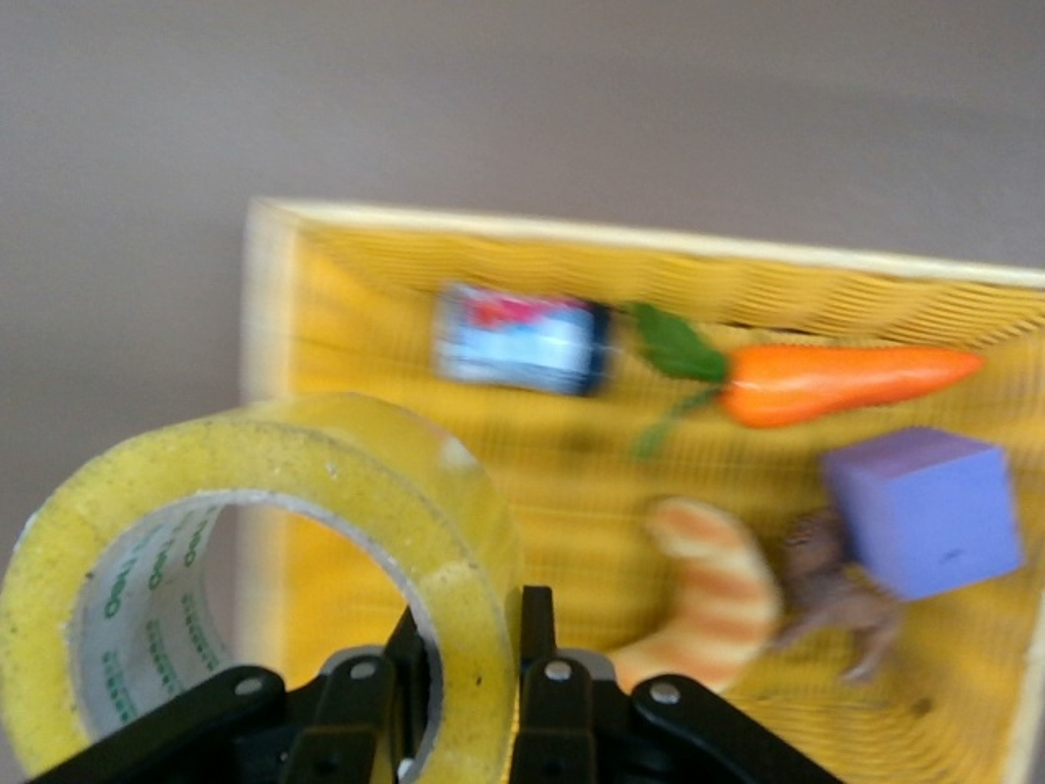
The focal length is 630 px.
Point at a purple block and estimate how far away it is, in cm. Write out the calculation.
Pixel: (923, 497)
Edge pixels: (903, 429), (950, 589)
Size in pixels = √((950 − 903)² + (589 − 429)²) = 167 px
Physical size ≈ 8.4 cm
Depth = focal length × physical size ÷ size in pixels = 630 × 8.4 ÷ 167 = 31.7 cm
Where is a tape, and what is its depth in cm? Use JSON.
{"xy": [106, 628], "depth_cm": 13.3}
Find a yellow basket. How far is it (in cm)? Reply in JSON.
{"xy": [343, 278], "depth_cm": 30.0}
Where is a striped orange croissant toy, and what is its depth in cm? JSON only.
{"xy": [724, 616], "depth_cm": 32.9}
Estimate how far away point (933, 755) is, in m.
0.349
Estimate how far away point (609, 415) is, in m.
0.345
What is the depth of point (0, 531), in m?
0.352
